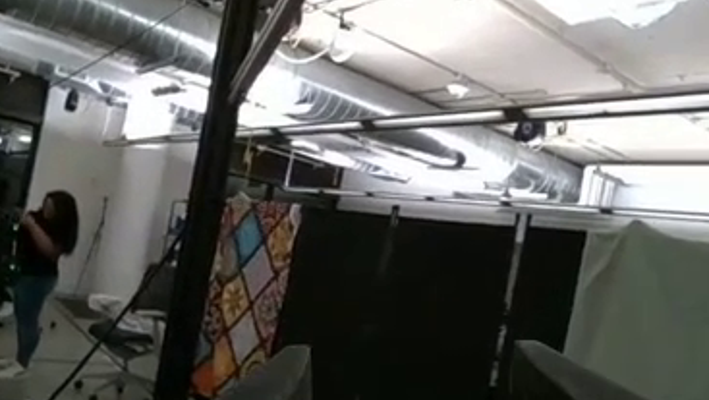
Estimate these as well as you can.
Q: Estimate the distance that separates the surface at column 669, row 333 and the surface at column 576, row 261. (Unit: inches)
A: 19.6 in
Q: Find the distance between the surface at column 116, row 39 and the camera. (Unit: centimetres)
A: 454.4 cm
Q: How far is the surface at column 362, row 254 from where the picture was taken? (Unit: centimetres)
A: 354.6 cm
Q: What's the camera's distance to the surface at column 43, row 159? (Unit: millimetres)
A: 5335 mm
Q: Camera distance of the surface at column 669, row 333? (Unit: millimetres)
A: 2011 mm
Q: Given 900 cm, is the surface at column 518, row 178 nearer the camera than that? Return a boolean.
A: true
